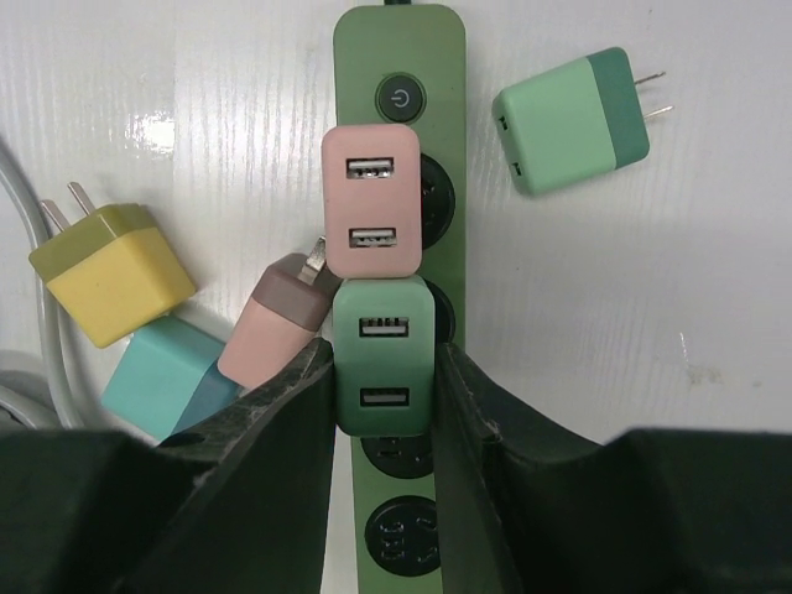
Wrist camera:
Toward the green plug at pixel <384, 318> in the image: is the green power strip at pixel <400, 55> moved up or down? Format: JSON
Answer: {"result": "down"}
Is the width of the green plug at pixel <384, 318> under 4.3 centimeters? Format: JSON
Answer: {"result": true}
